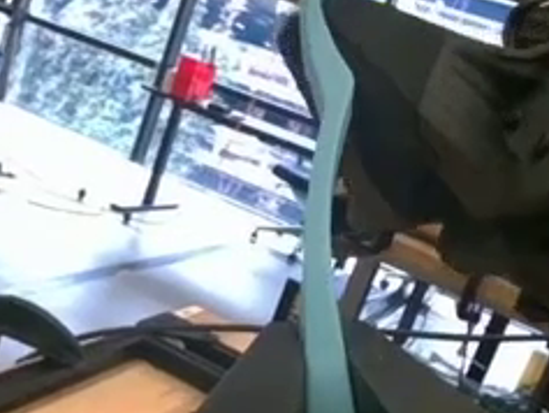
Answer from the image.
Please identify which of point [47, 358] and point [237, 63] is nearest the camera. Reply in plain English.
point [47, 358]
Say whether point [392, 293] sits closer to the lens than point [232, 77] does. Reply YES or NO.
YES
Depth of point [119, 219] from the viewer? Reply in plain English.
Roughly 4.56 m from the viewpoint.
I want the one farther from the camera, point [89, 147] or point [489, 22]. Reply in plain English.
That's point [89, 147].
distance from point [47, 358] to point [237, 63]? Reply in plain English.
Straight line: 4.23 m.
